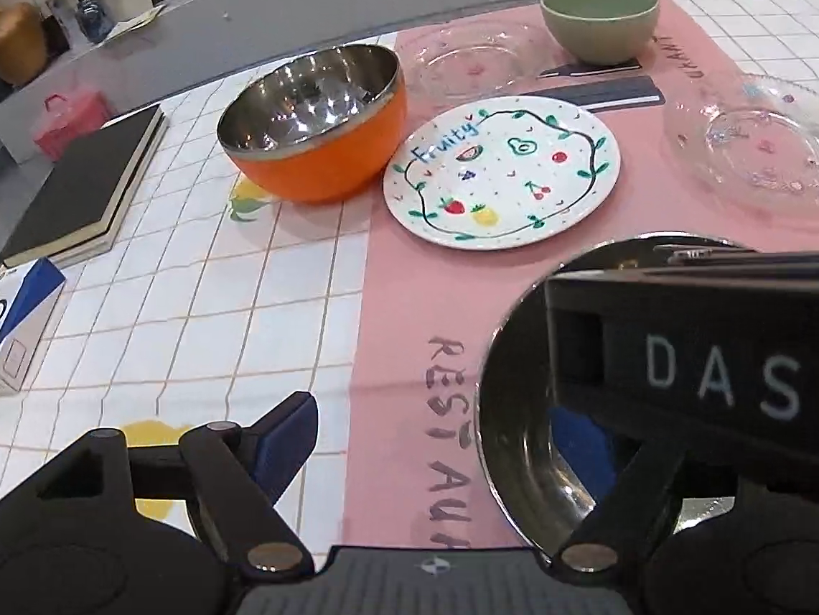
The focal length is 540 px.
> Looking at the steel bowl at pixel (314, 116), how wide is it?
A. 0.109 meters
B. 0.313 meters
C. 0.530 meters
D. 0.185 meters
A.
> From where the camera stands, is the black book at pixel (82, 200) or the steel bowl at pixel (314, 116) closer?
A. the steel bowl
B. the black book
A.
